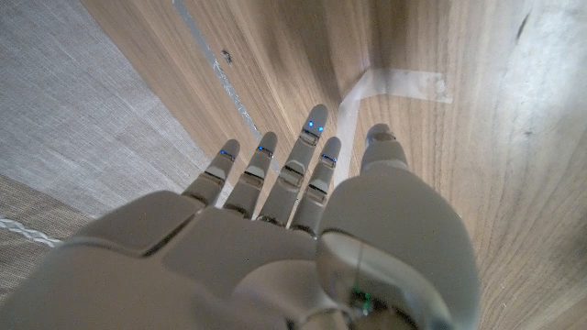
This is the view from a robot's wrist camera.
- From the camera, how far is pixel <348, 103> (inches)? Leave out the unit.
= 7.2
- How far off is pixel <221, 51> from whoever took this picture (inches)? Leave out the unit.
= 9.1
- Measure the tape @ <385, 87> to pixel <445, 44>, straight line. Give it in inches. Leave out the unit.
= 1.7
